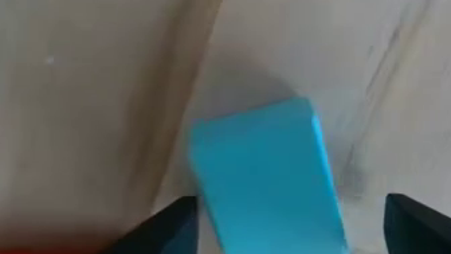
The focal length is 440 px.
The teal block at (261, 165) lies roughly 22 millimeters from the fingertips.
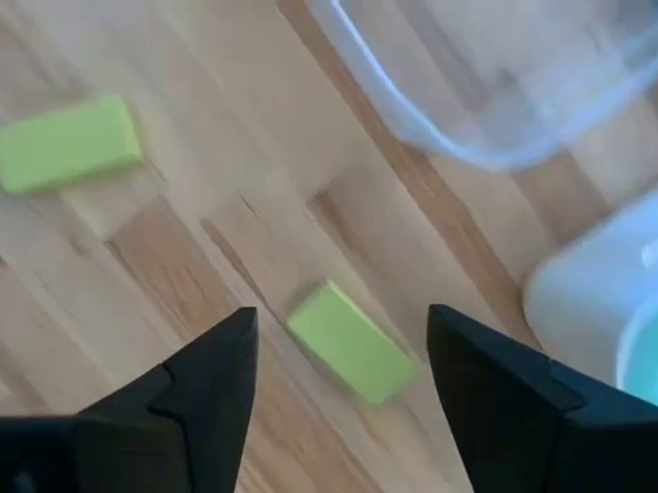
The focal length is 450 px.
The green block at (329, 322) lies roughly 102 millimeters from the fingertips.
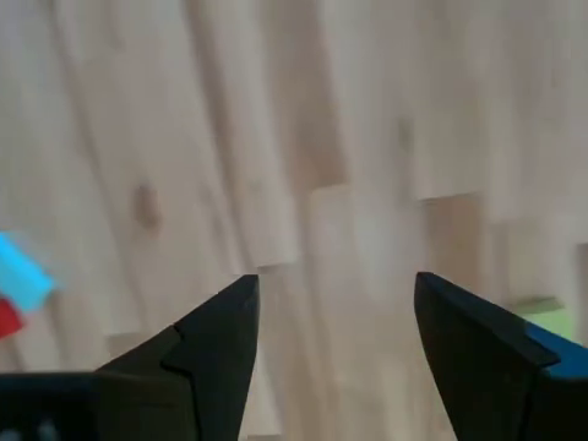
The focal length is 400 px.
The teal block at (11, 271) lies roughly 317 millimeters from the fingertips.
